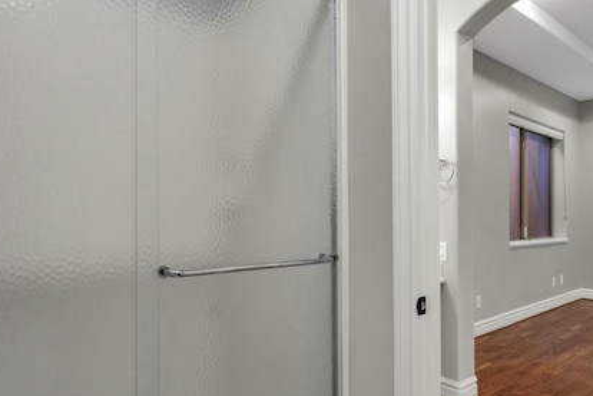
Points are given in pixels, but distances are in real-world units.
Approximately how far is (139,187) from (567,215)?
6047mm

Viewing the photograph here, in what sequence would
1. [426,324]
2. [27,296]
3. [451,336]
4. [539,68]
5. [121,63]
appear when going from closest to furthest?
[27,296] < [121,63] < [426,324] < [451,336] < [539,68]

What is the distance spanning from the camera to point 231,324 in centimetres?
125

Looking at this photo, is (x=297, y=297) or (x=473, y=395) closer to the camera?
(x=297, y=297)

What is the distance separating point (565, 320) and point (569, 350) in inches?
47.3

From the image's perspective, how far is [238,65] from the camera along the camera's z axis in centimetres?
131

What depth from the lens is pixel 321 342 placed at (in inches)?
57.8

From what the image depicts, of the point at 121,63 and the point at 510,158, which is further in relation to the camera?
the point at 510,158

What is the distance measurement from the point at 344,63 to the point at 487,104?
323cm

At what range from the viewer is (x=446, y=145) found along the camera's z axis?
2.73 meters

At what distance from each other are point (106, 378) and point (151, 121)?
26.0 inches

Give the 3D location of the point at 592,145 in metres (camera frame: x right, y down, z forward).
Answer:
(3.93, -0.69, 5.92)

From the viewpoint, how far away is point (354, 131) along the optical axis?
1484 mm

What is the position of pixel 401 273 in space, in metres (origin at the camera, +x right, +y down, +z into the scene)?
(0.32, 0.23, 1.30)

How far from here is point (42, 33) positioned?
0.96 meters

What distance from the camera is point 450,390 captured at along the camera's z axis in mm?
2550

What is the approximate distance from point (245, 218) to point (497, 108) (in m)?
3.90

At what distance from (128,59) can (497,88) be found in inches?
165

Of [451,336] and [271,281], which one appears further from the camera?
[451,336]

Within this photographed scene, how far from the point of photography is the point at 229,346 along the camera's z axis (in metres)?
1.24

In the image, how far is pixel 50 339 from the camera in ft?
3.08

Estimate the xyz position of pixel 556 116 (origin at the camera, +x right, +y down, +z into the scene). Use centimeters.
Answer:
(324, -100, 554)

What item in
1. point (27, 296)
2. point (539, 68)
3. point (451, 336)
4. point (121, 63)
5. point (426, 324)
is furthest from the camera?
point (539, 68)
